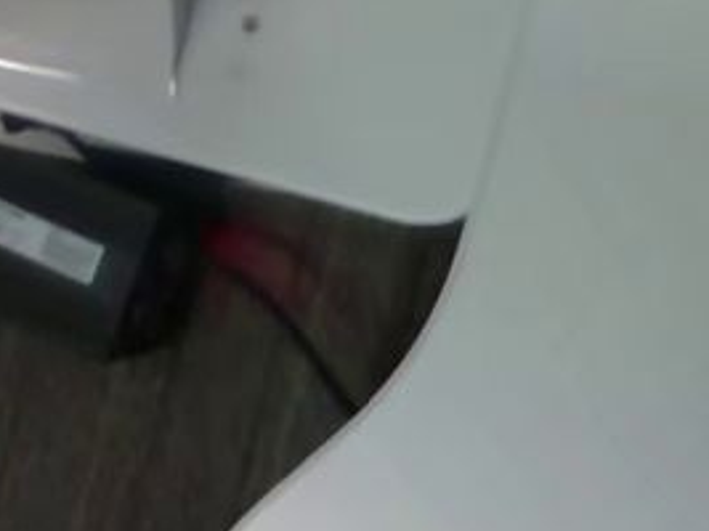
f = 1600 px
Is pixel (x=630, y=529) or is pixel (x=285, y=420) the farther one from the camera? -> pixel (x=285, y=420)
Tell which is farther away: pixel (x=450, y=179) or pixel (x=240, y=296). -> pixel (x=240, y=296)
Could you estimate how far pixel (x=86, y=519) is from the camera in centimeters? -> approximately 102.5cm
